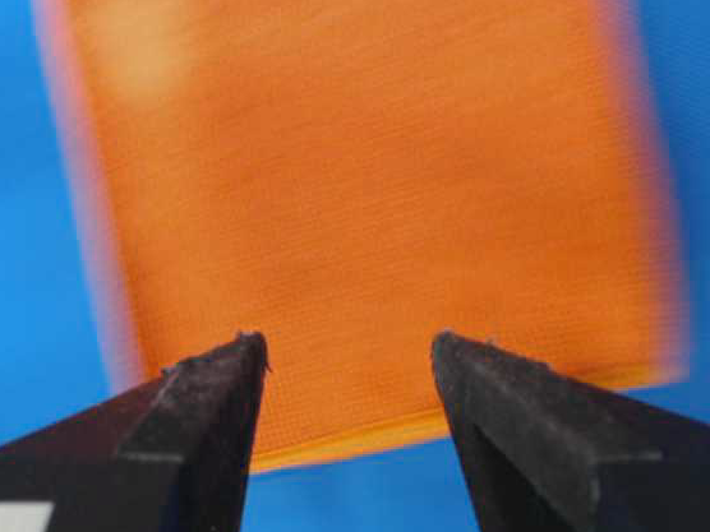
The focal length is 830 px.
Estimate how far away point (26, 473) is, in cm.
8.0
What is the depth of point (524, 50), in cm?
20.6
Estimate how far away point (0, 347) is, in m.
0.26
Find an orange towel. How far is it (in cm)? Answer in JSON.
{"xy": [347, 176], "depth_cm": 21.9}
